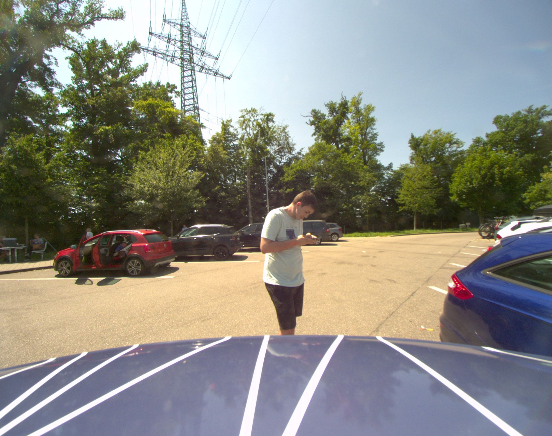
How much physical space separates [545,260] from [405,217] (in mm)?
38014

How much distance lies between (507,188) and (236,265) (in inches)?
1270

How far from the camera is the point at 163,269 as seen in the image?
26.0ft

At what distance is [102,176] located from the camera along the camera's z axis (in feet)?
64.6

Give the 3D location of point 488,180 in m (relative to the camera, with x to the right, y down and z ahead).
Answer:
(22.94, -4.02, 24.79)

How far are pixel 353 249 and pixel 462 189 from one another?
21.9 metres

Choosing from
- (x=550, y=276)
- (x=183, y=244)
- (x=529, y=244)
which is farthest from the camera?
(x=183, y=244)

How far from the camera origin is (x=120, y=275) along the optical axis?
7.49 meters

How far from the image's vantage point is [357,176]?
28.4m

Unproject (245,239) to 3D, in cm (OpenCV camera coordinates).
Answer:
(-175, 124, 1218)

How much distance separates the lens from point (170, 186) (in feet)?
50.4

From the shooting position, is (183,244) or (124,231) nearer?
(183,244)

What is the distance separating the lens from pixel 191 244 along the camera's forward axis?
371 inches

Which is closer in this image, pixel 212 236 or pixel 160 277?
pixel 160 277

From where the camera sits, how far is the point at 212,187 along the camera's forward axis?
77.4ft

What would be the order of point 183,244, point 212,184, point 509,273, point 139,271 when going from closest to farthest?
point 509,273
point 139,271
point 183,244
point 212,184

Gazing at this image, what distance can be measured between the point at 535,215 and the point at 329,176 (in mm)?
22277

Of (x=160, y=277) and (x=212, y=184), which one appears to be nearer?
(x=160, y=277)

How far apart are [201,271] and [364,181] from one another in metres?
22.6

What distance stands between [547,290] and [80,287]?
8.81 meters

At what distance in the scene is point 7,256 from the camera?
9129mm

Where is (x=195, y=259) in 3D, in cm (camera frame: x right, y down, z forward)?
(-400, 207, 1061)

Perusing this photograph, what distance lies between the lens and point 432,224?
3925 cm
